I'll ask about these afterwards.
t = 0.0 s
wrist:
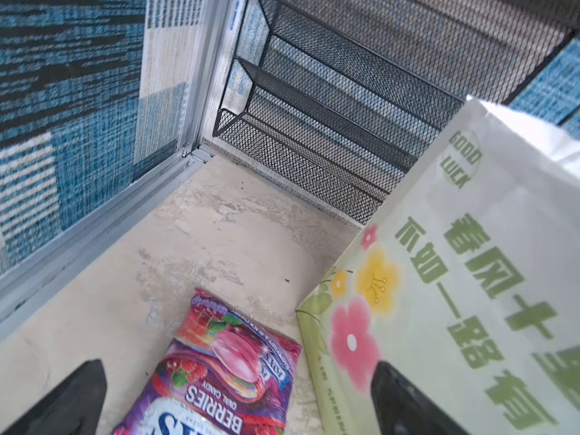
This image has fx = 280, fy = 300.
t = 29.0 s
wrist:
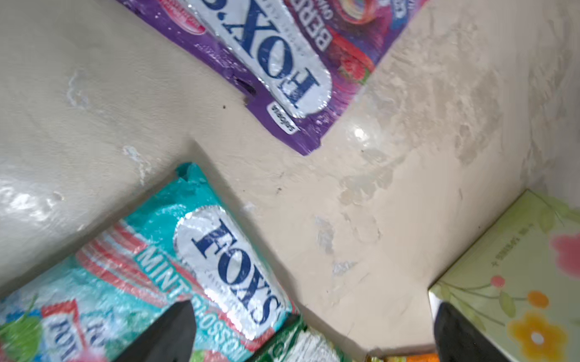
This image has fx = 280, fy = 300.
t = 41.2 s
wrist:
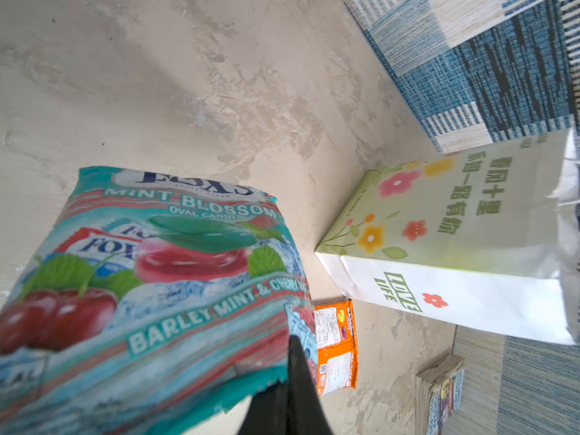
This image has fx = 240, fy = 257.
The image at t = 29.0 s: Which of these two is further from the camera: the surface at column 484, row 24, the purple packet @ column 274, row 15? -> surface at column 484, row 24
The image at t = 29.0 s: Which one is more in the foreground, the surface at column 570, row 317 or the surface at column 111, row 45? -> surface at column 111, row 45
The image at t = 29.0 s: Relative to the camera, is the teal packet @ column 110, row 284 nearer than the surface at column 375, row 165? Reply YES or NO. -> YES
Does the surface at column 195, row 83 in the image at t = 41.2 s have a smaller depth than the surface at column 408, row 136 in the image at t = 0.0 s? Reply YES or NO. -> YES
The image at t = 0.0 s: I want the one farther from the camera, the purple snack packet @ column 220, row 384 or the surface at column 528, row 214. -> purple snack packet @ column 220, row 384
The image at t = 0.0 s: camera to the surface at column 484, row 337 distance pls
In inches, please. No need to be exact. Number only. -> 6
